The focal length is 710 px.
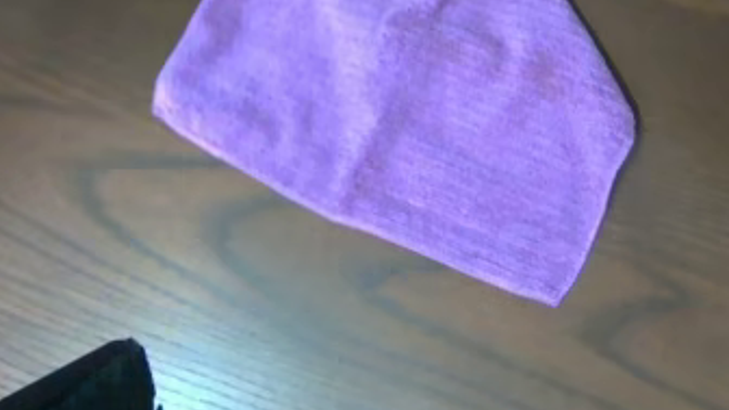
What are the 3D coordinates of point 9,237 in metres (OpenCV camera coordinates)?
(-0.214, 0.018, 0.470)

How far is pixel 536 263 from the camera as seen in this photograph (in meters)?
0.406

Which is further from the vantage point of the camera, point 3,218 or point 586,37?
point 3,218

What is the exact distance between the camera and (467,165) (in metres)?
0.422

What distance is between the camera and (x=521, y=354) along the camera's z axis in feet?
1.322

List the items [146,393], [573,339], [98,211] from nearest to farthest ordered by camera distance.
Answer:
[146,393]
[573,339]
[98,211]

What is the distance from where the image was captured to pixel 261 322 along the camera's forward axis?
43.3cm

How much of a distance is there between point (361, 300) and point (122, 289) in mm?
144

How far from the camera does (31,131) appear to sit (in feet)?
1.576

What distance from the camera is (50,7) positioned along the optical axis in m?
0.493

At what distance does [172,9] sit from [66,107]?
9.1cm

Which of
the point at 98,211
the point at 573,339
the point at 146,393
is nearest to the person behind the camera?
the point at 146,393

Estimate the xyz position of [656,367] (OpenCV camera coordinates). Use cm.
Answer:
(16.6, 9.3, 38.8)

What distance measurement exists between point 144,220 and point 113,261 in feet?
0.097

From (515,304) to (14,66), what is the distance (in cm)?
35.8

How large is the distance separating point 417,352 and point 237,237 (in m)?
0.129

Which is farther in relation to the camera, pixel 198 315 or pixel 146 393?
pixel 198 315

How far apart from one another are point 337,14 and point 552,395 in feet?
0.861

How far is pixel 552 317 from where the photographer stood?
1.322 ft

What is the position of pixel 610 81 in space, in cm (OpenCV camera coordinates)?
(15.1, -7.5, 41.0)

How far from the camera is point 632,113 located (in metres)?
0.412

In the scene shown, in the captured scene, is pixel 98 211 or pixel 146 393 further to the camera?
pixel 98 211

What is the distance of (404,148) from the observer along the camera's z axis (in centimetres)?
42.9
